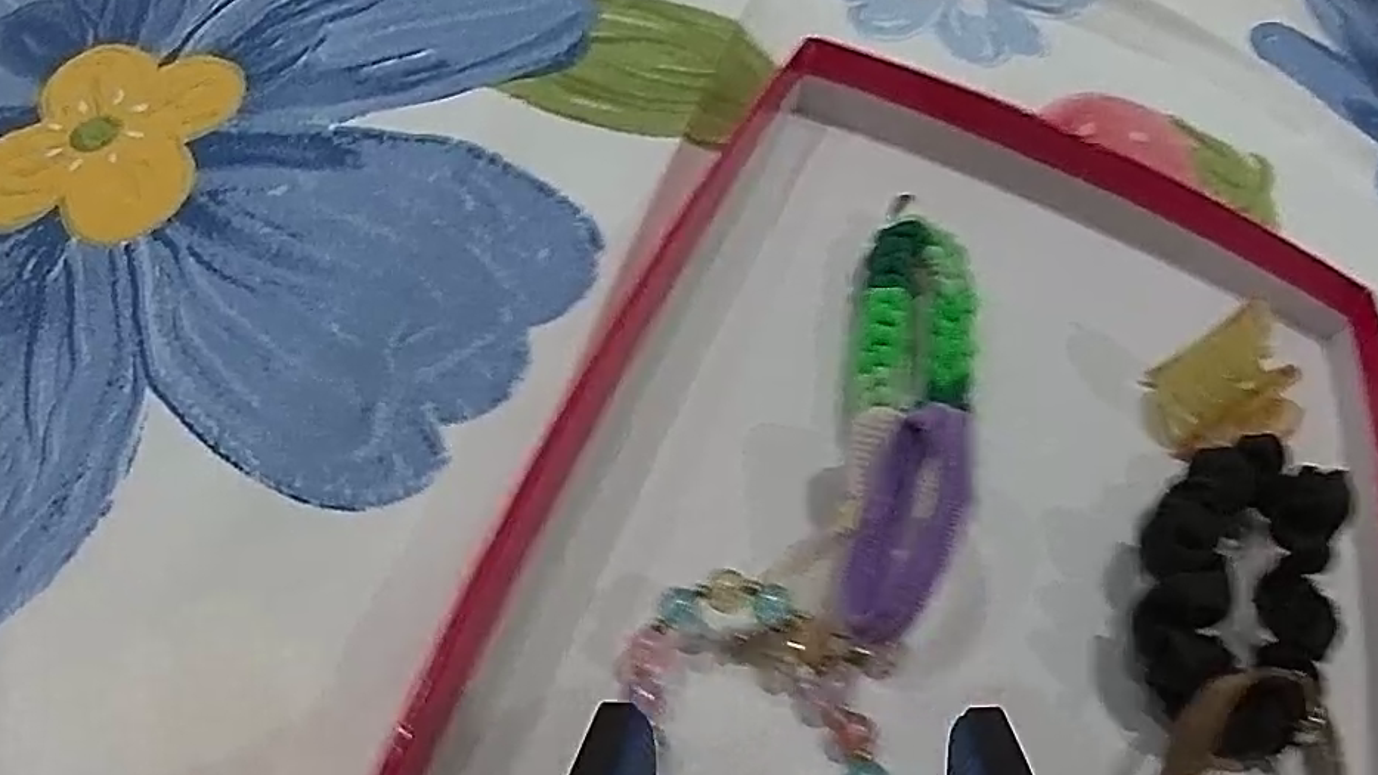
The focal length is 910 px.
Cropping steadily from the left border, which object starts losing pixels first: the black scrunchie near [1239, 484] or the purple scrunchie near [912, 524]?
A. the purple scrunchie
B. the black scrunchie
A. the purple scrunchie
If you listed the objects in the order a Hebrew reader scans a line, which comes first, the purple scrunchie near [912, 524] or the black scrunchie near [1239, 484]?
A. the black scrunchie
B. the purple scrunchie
A. the black scrunchie
